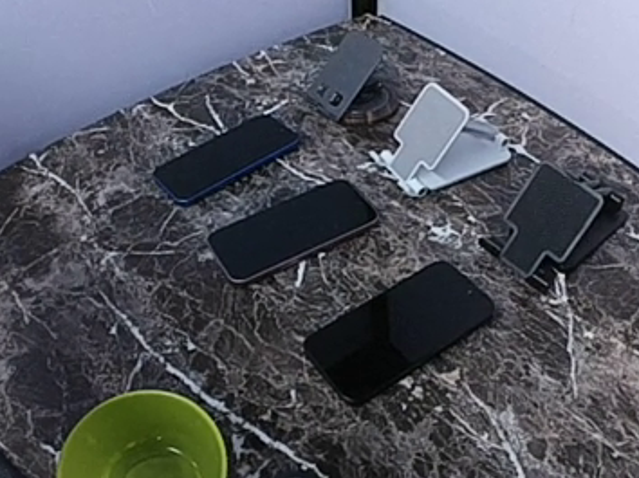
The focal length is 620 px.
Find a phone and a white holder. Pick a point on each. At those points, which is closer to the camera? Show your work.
Phone: pixel (365, 350), depth: about 47.0 cm
White holder: pixel (446, 148), depth: about 54.7 cm
Comparison: 47.0 < 54.7
Closer: phone
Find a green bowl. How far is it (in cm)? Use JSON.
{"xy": [141, 473], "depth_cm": 39.9}
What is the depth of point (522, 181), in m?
0.596
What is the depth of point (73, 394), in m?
0.451
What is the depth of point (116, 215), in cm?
57.0
